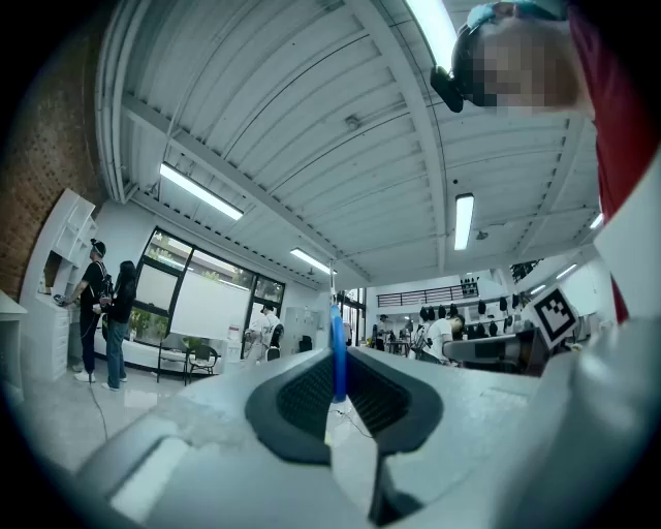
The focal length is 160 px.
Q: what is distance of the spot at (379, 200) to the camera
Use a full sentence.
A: The distance from the camera to the spot at (379, 200) is 1.92 metres.
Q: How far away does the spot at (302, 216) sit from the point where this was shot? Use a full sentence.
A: The depth of the spot at (302, 216) is 2.33 metres.
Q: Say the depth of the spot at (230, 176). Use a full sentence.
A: From the lens, the spot at (230, 176) is about 1.46 metres away.
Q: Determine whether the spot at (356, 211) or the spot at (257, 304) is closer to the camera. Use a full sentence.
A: In this photo, of the spot at (356, 211) and the spot at (257, 304), the one closer to the camera is the spot at (356, 211).
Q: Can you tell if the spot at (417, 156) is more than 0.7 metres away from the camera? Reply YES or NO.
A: YES
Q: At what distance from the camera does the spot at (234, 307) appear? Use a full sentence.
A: In camera coordinates, the spot at (234, 307) has a depth of 3.26 metres.
